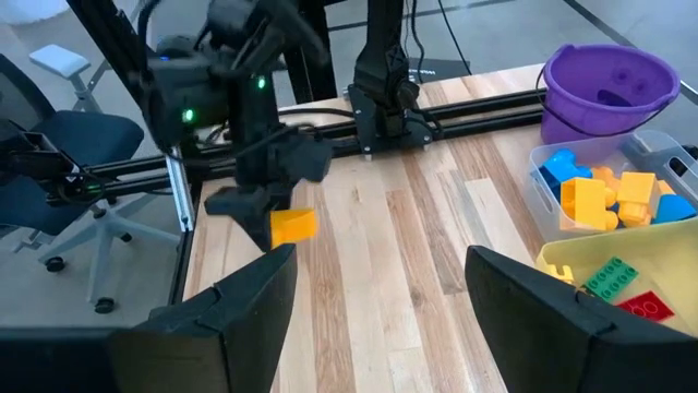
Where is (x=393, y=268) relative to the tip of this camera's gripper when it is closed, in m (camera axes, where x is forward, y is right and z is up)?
(0.394, 0.051, -0.081)

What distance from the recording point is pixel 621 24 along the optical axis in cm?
242.7

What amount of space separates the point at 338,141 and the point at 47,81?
8.366 feet

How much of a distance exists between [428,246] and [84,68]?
133.6 cm

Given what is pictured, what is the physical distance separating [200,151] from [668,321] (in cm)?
72.7

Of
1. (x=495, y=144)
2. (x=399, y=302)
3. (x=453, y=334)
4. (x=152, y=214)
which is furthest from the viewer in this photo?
(x=152, y=214)

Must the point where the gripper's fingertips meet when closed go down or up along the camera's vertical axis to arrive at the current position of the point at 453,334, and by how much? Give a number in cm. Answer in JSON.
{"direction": "down", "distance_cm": 15.1}

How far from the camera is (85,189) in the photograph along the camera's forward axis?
652 millimetres

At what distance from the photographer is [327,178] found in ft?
2.059

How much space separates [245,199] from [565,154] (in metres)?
0.431

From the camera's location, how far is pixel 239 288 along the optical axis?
0.073m

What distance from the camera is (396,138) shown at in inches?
24.99

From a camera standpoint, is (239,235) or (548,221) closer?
(548,221)

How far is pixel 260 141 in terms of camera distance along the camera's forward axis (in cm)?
38.4

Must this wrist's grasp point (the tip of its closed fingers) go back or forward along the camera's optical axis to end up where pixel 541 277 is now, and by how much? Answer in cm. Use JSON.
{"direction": "back", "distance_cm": 2.8}

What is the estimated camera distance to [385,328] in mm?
450

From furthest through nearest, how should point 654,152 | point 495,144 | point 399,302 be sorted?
point 495,144 → point 654,152 → point 399,302

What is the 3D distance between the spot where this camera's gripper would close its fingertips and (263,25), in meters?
0.292

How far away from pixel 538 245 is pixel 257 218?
0.390m

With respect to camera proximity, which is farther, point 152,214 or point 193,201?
point 152,214

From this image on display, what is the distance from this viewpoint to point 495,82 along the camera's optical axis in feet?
2.438

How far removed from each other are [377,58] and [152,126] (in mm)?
331

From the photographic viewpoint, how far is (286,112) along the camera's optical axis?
75.4cm

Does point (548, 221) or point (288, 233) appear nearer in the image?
point (288, 233)

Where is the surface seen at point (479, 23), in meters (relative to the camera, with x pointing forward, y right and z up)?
(2.655, 0.980, 1.313)

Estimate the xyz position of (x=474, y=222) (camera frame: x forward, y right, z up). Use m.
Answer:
(0.535, 0.190, -0.037)

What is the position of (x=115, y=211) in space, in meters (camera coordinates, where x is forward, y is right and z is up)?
(1.554, -1.036, -0.060)
